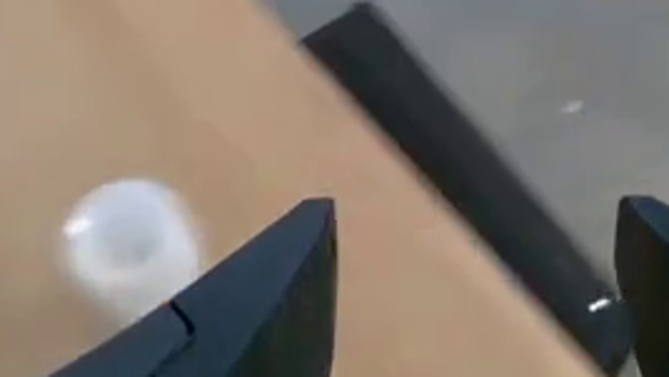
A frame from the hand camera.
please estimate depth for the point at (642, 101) About 141.8 cm
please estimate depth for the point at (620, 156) About 138.5 cm
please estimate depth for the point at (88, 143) About 29.9 cm
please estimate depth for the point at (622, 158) About 138.3 cm
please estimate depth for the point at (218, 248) About 28.7 cm
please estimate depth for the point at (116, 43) About 31.2 cm
